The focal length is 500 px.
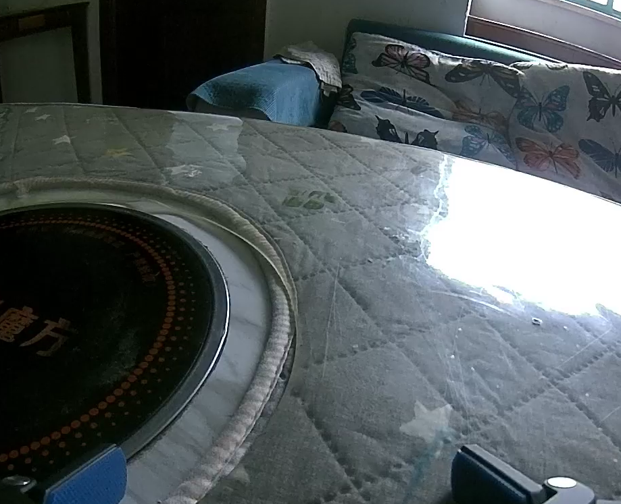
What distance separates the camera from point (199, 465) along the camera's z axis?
0.470ft

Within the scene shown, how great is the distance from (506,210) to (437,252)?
0.10 meters

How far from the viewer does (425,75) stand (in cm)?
154.2

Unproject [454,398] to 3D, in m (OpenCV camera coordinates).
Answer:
(0.055, 0.054, 0.180)

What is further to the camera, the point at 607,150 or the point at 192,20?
the point at 192,20

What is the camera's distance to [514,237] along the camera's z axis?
0.31 m

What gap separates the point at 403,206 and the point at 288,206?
76 mm

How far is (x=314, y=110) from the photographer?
1.51m

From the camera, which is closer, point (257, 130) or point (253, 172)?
point (253, 172)

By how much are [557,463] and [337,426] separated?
0.08 meters

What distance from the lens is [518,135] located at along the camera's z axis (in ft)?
4.81

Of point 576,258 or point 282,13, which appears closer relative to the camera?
point 576,258

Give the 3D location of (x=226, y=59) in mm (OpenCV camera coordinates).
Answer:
(-371, -896, 2169)

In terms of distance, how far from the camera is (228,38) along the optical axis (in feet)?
6.95

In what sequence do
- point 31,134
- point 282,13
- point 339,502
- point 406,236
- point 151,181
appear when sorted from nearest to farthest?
point 339,502
point 406,236
point 151,181
point 31,134
point 282,13

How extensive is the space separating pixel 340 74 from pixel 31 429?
165.4 cm

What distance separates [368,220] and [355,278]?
0.07m

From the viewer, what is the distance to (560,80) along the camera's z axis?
4.649 ft

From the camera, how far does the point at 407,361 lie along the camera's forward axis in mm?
196

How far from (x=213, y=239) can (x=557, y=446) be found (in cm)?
20.4

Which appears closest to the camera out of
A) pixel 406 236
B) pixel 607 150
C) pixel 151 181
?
pixel 406 236

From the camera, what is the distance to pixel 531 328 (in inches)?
8.81

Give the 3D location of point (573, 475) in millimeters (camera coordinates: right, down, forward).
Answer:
(95, 75, 148)
